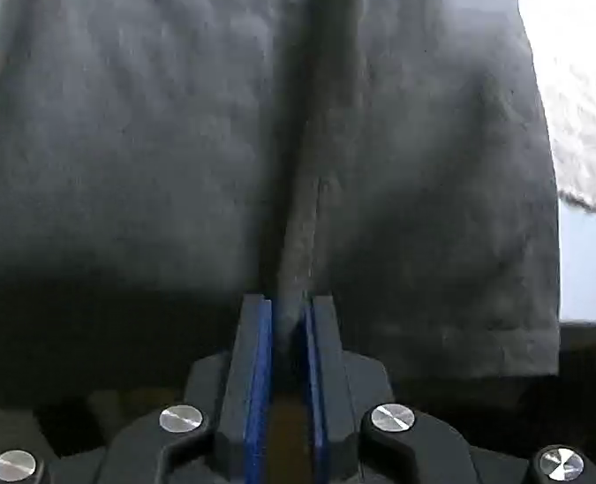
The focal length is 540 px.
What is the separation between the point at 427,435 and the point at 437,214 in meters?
0.11

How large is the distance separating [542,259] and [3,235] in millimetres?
190

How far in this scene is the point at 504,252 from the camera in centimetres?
19.4

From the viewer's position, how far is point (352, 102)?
6.64 inches

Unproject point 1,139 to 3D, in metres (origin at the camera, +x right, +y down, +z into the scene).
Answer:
(-0.070, -0.022, 0.113)

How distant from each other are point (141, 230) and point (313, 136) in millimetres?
60

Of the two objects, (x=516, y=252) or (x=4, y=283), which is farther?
(x=516, y=252)

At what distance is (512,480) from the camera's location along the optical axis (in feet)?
0.23

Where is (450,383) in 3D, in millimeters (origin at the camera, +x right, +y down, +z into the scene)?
(51, 49, 175)

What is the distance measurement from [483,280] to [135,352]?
0.400ft

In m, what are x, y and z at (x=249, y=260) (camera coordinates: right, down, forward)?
(-0.013, 0.005, 0.146)

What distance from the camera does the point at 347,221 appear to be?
0.16 m

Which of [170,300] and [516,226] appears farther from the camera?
[516,226]

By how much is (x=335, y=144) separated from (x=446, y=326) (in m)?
0.07

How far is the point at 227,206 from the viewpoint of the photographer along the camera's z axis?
14.5cm

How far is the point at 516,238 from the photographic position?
0.20 m

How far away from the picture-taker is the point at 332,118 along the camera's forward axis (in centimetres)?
16.4

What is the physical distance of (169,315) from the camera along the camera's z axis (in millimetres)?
132

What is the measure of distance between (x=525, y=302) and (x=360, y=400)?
131mm

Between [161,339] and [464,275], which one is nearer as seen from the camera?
[161,339]

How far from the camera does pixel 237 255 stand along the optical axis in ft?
0.47
